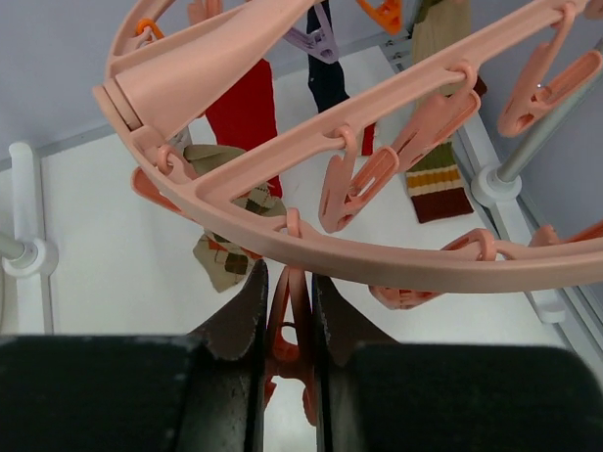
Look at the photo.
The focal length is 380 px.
Which one is more distant from the lens: the point at (496,264) or the point at (138,118)?
Answer:
The more distant is the point at (138,118).
Give the depth of the point at (467,228) relative to the camera.
Answer:
Its depth is about 0.497 m.
What distance separates the point at (149,202) from the camera?
Answer:
It's roughly 0.537 m from the lens.
